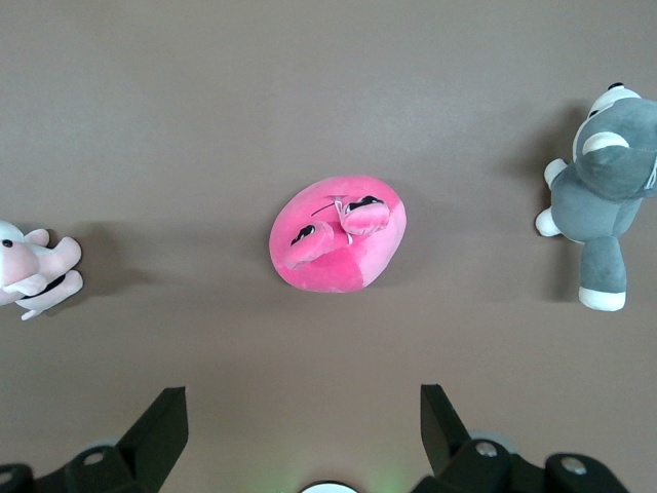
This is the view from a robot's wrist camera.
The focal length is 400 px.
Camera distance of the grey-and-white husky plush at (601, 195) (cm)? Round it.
48 cm
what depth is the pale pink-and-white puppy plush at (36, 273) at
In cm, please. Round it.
53 cm
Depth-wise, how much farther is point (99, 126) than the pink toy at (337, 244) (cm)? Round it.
14 cm
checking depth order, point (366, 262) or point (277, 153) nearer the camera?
point (366, 262)
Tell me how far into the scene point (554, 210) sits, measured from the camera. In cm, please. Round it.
55 cm
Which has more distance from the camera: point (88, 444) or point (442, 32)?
point (88, 444)
